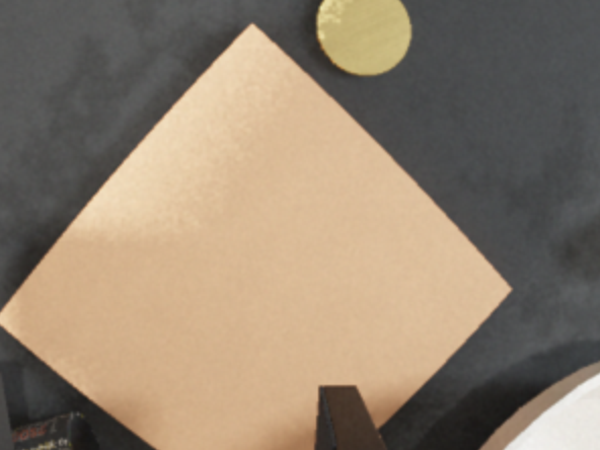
Q1. Depth of the point at 45,215 from the viewer?
A) 0.085 m B) 0.054 m C) 0.134 m
A1. C) 0.134 m

Q2. Range to the coin at 363,29?
A) 0.137 m B) 0.201 m
A2. A) 0.137 m

Q3. From the camera's point of view, is the tile at 252,280 more than 0.08 m away?
A) Yes B) No
A3. A) Yes

Q4. Distance from camera to the point at 57,65: does it exceed 0.2 m?
A) Yes B) No
A4. B) No

Q5. Distance of the point at 240,238 from the lens?
A) 0.066 m B) 0.289 m C) 0.032 m D) 0.138 m
A5. D) 0.138 m

Q6. What's the range from the camera to the point at 177,428?
A) 0.144 m B) 1.081 m C) 0.553 m D) 0.282 m
A6. A) 0.144 m

